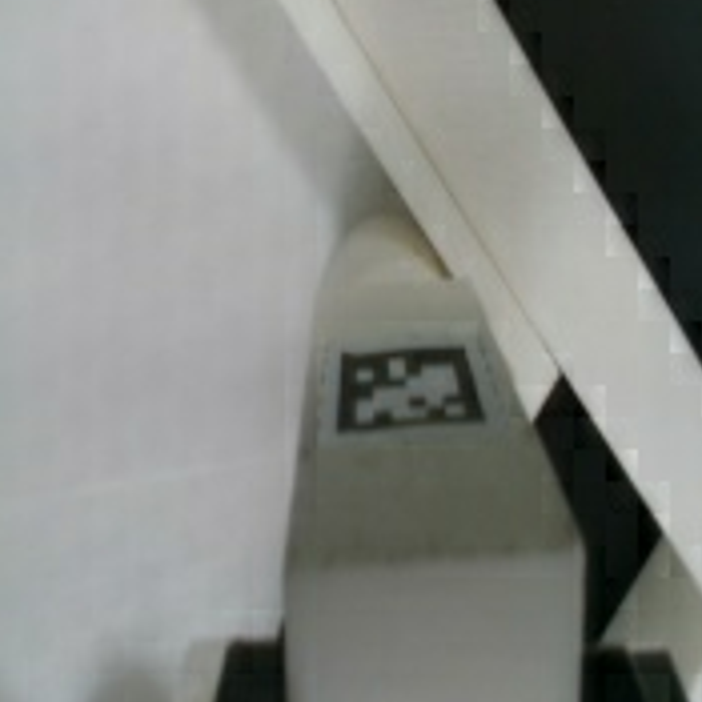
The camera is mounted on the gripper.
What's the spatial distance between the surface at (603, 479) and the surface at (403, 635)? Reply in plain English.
~12.0 centimetres
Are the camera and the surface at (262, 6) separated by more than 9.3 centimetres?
Yep
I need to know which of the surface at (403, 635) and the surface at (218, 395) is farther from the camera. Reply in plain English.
I'd go with the surface at (218, 395).
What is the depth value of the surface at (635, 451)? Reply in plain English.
13.1 centimetres or so.
